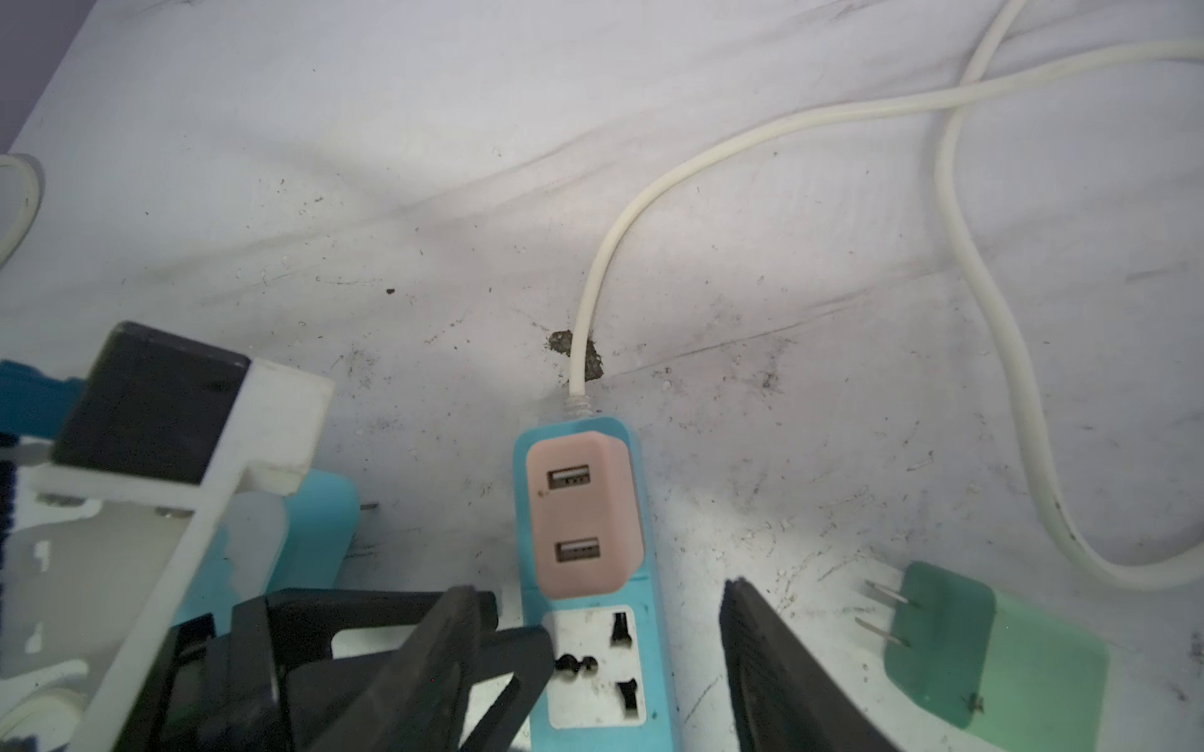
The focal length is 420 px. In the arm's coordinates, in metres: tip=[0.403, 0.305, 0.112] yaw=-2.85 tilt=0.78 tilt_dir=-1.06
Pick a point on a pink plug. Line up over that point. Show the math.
Pink plug: pixel (584, 514)
Where the gripper would land: (621, 571)
Gap right in the picture ≈ -0.012 m
Gap up in the picture ≈ 0.016 m
Picture right, in the arm's axes = (cos(yaw), sin(yaw)) = (cos(-2.85), sin(-2.85)) = (-0.958, -0.287)
Picture up, in the arm's axes = (-sin(yaw), cos(yaw)) = (0.287, -0.958)
Move = gap right × picture right + gap up × picture up = -0.012 × (-0.958, -0.287) + 0.016 × (0.287, -0.958) = (0.016, -0.012) m
New position = tip + move = (0.403, 0.305) + (0.016, -0.012) = (0.419, 0.293) m
Distance to move = √(0.016² + (-0.012)²) = 0.02000 m
Lined up already (within 0.02 m)? 0.02000 ≥ 0.02, so no
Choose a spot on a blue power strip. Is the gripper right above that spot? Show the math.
Blue power strip: pixel (596, 665)
Where the gripper would land: (621, 571)
Gap right in the picture ≈ -0.012 m
Gap up in the picture ≈ -0.030 m
Picture right, in the arm's axes = (cos(yaw), sin(yaw)) = (cos(-2.85), sin(-2.85)) = (-0.958, -0.287)
Picture up, in the arm's axes = (-sin(yaw), cos(yaw)) = (0.287, -0.958)
Move = gap right × picture right + gap up × picture up = -0.012 × (-0.958, -0.287) + (-0.030) × (0.287, -0.958) = (0.003, 0.032) m
New position = tip + move = (0.403, 0.305) + (0.003, 0.032) = (0.406, 0.337) m
Distance to move = √(0.003² + 0.032²) = 0.032 m
Lined up (within 0.02 m)? 0.032 ≥ 0.02, so no
